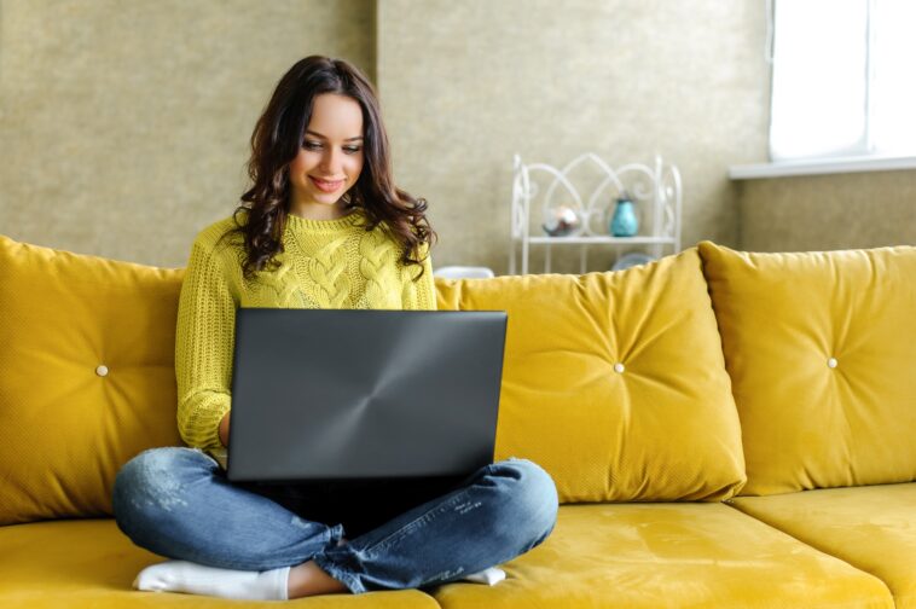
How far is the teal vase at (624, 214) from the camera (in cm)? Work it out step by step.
Edges: (624, 196), (624, 237)
Real size ≈ 16.6 cm
Size in the image = 237 - 196 = 41 px
Focal length ≈ 1030 px
Depth = focal length · real size / size in the image = 1030 · 16.6 / 41 = 417.0 cm
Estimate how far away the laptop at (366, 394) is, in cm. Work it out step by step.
Edges: (232, 394), (500, 399)
Real size ≈ 33.3 cm
Size in the image = √((500 - 232)² + (399 - 394)²) = 268 px
Depth = focal length · real size / size in the image = 1030 · 33.3 / 268 = 128.0 cm
